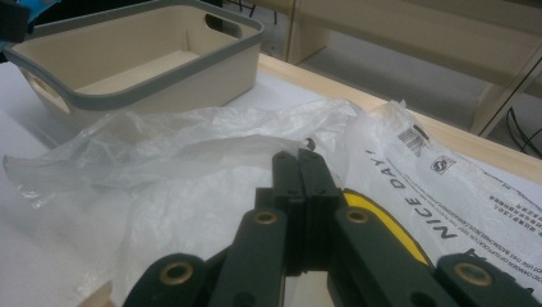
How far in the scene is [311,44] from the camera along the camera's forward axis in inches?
81.71

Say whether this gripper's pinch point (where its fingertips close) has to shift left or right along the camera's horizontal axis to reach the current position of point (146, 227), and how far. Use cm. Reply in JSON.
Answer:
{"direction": "left", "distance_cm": 12.4}

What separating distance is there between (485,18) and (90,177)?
159.6 centimetres

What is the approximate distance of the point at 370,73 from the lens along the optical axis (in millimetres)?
2070

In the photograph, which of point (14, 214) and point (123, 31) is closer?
point (14, 214)

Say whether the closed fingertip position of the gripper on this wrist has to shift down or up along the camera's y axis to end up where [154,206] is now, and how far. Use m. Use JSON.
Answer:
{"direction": "down", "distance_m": 0.043}

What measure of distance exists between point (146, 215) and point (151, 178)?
0.041 metres

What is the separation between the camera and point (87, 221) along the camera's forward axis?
25.5 cm

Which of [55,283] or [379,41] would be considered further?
[379,41]

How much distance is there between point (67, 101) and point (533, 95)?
5.716 feet

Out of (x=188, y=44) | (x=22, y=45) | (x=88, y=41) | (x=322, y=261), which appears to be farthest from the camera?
(x=188, y=44)

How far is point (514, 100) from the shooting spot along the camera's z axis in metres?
1.323

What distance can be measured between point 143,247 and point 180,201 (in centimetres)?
5.5

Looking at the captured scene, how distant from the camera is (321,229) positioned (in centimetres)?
7.9

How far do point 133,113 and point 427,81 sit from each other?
228.3cm

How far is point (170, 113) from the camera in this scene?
0.314 meters

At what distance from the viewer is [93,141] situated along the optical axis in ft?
0.889

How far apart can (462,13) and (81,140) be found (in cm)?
157.3

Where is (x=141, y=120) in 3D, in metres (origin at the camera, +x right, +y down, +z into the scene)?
(-0.132, -0.035, 0.283)

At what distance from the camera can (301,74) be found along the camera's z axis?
51.8 centimetres

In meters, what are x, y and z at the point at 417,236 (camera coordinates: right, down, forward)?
(0.138, 0.076, 0.258)

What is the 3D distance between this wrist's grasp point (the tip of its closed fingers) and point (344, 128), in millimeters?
249

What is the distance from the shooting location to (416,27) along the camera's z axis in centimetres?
138.5

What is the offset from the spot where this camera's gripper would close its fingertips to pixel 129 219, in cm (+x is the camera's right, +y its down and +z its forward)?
(-14.1, 5.3, 14.9)

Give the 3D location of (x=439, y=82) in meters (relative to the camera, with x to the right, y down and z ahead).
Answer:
(1.273, -0.543, 2.073)

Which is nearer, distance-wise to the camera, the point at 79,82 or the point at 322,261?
the point at 322,261

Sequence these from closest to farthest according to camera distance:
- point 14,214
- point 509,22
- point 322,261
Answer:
1. point 322,261
2. point 14,214
3. point 509,22
